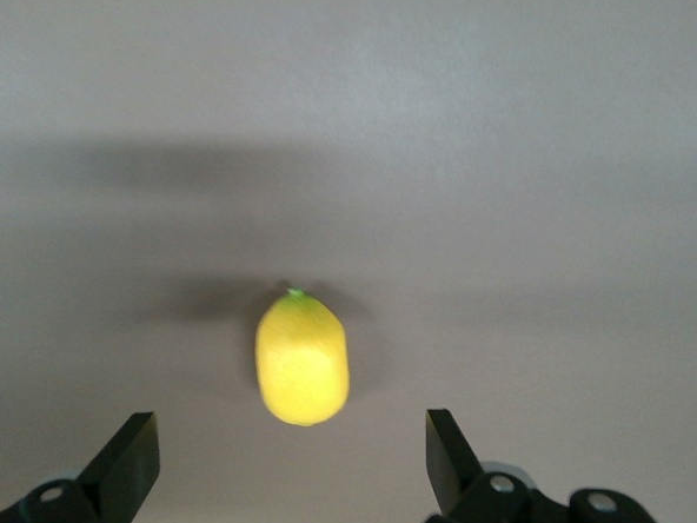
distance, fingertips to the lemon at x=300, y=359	0.104 m
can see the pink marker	no
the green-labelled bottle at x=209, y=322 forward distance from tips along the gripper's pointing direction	not in view
